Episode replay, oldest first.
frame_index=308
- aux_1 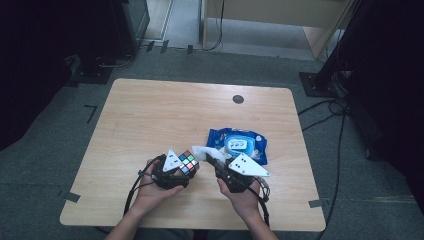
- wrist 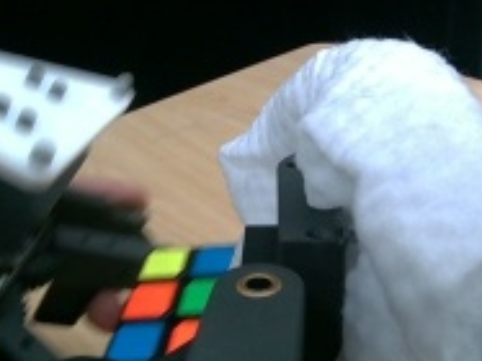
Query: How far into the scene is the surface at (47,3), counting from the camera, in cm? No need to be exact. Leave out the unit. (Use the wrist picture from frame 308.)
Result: 105
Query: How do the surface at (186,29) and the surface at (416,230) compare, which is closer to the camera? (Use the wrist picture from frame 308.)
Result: surface at (416,230)
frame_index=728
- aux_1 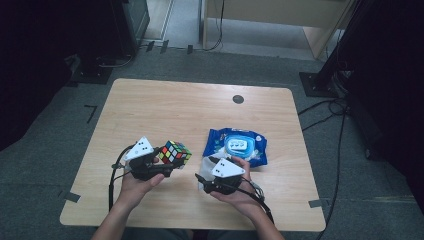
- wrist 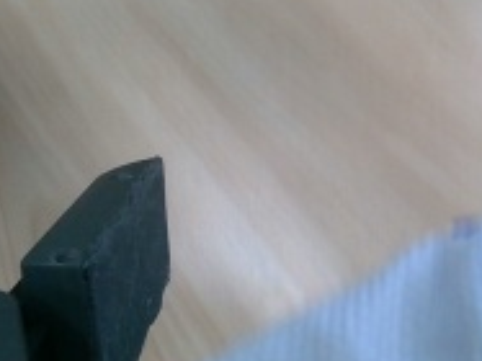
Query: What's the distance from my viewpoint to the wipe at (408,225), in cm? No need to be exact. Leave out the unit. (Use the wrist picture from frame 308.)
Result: 7
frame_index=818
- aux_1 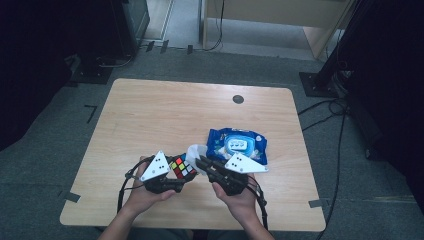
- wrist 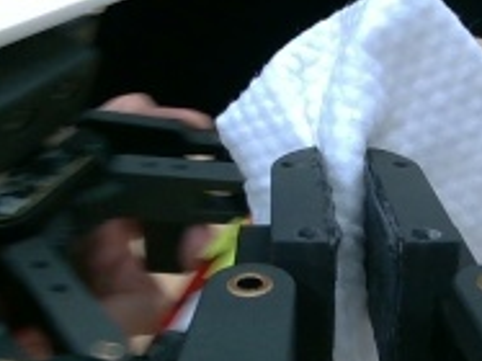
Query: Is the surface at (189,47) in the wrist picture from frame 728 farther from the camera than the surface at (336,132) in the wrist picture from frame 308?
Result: Yes
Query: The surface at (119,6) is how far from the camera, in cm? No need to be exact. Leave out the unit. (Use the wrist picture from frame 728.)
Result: 27
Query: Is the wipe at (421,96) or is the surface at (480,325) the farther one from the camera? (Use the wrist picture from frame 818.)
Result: wipe at (421,96)
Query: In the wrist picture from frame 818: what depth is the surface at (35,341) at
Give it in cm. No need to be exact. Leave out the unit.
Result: 15
